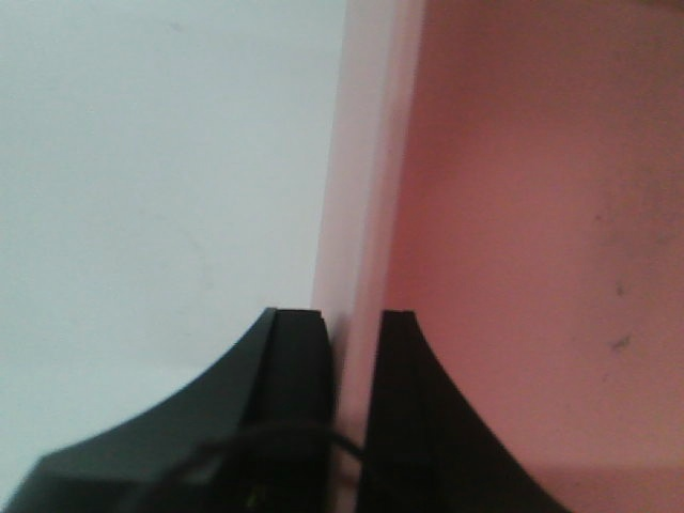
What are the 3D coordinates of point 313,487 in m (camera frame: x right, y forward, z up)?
(-0.002, 0.073, -0.035)

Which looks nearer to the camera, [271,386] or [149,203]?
[271,386]

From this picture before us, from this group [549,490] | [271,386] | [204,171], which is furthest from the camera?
[204,171]

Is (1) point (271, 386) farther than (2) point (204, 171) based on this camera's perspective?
No

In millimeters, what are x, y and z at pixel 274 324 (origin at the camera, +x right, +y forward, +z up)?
(-11, 109, -19)

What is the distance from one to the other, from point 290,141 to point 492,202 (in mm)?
90

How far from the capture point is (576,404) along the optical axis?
202 millimetres

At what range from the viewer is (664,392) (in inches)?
7.93

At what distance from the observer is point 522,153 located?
0.201m

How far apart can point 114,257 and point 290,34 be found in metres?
0.122

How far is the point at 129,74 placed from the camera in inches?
8.77

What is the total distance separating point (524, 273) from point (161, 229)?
0.150m

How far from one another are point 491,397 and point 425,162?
0.304 feet

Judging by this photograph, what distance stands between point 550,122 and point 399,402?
0.154m

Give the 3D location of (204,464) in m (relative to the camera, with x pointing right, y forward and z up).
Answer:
(-0.014, 0.060, -0.026)

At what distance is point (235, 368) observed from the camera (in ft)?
0.291

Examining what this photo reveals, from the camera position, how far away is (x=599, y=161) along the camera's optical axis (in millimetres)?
200

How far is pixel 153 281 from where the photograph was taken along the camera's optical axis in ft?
0.750

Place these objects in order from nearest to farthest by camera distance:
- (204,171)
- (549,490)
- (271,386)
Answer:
(271,386)
(549,490)
(204,171)

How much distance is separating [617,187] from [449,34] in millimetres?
85

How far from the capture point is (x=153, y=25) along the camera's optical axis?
0.224 m

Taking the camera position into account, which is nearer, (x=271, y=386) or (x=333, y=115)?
(x=271, y=386)

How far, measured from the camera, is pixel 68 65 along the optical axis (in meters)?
0.218
